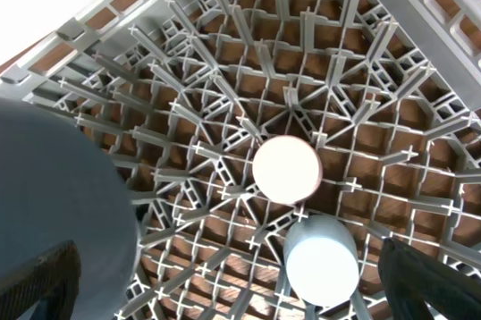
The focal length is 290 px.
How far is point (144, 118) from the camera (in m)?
0.405
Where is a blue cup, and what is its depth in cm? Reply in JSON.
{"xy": [323, 263], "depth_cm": 23.8}
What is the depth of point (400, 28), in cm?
32.3
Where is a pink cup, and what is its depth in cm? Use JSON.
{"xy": [287, 168], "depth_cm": 25.3}
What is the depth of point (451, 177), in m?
0.308
